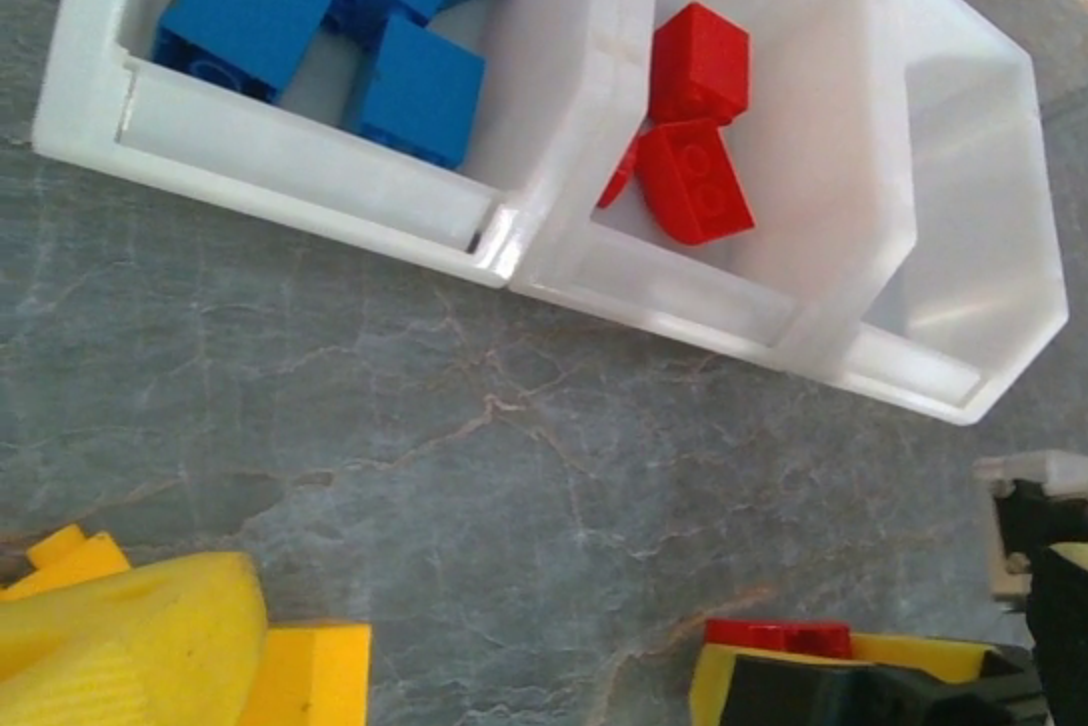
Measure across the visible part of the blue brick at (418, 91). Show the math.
Actual size ≈ 3.3 cm
Edge pixels: (363, 70), (473, 113)
Size in pixels = √((473 - 363)² + (113 - 70)²) = 118 px
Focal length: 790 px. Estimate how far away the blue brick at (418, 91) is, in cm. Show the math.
Depth = focal length · actual size / size in pixels = 790 · 3.3 / 118 = 22.1 cm
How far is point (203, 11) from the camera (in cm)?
19.8
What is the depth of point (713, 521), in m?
0.295
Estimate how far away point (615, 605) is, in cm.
26.2
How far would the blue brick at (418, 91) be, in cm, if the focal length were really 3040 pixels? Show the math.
Depth = focal length · actual size / size in pixels = 3040 · 3.3 / 118 = 85.0 cm
